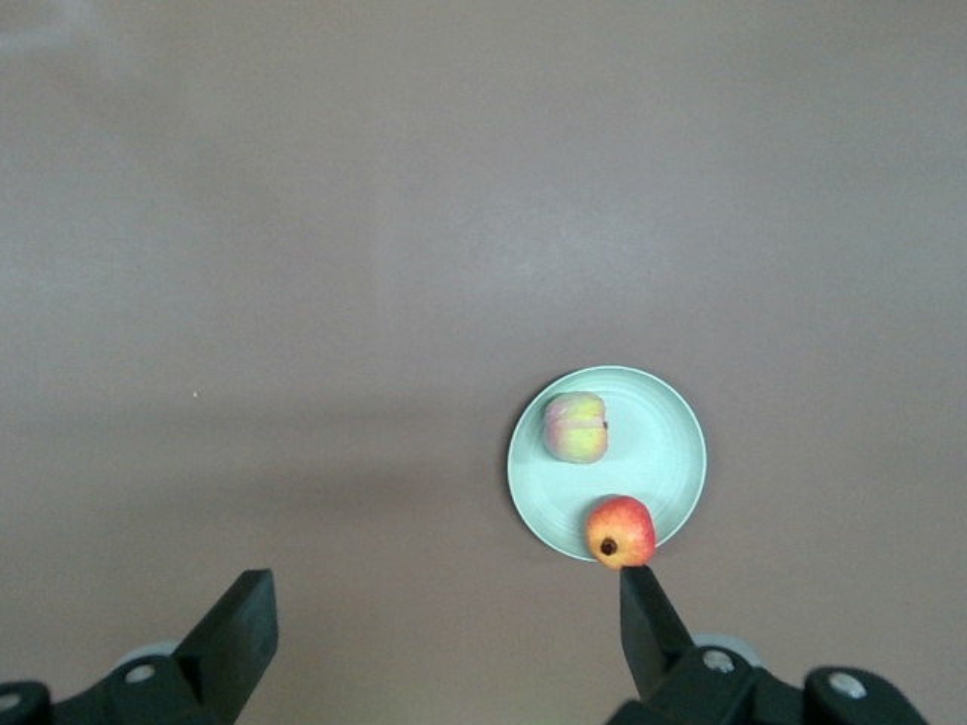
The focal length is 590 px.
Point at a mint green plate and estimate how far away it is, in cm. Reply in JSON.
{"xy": [656, 459], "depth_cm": 67.0}
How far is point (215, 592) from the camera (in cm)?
67.7
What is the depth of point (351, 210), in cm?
64.0
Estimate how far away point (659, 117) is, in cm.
63.8
